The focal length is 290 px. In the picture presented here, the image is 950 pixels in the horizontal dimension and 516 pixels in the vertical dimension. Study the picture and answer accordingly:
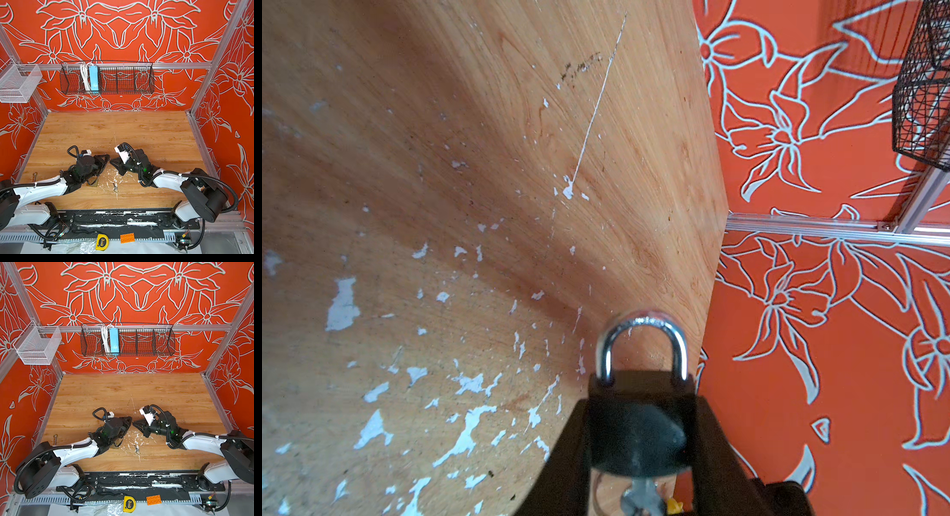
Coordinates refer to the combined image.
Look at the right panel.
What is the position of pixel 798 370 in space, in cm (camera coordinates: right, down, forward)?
(42.8, 23.3, 60.3)

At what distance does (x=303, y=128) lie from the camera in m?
0.113

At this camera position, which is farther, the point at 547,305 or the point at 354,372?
the point at 547,305

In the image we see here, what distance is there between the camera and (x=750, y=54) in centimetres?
43.9

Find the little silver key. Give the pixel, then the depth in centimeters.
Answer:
[638, 495], 6.4 centimeters

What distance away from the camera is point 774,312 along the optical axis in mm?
674

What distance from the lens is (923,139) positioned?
0.428m

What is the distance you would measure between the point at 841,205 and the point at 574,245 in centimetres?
71.1

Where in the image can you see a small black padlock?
(636, 440)

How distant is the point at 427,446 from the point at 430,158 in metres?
0.135

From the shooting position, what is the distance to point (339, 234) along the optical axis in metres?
0.124

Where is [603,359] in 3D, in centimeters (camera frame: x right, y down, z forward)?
(0.0, 2.8, 8.6)

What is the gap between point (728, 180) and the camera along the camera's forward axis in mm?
694

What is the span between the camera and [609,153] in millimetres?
267

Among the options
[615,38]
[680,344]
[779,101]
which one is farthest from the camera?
[779,101]

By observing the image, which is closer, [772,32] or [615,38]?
[615,38]

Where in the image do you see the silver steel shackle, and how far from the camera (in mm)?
(641, 321), 80 mm

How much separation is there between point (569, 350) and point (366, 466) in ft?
0.432

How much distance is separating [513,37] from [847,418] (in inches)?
30.22

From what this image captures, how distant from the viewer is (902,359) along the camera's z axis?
0.525 metres
